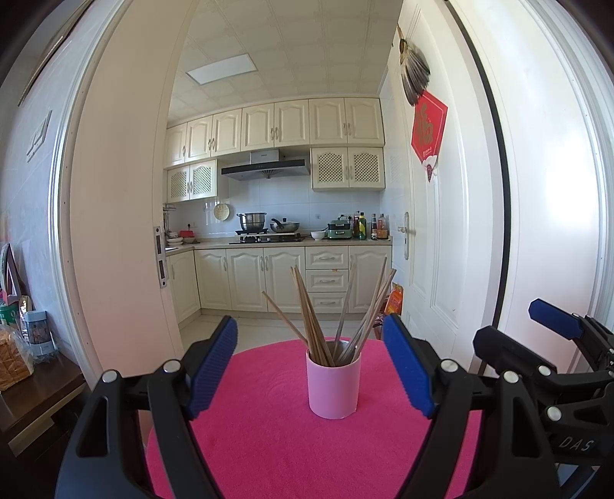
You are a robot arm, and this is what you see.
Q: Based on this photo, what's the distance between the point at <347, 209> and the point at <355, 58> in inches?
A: About 61.2 inches, straight-line.
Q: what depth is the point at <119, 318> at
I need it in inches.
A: I'd say 12.5 inches.
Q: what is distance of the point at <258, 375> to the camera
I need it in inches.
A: I'd say 16.7 inches.
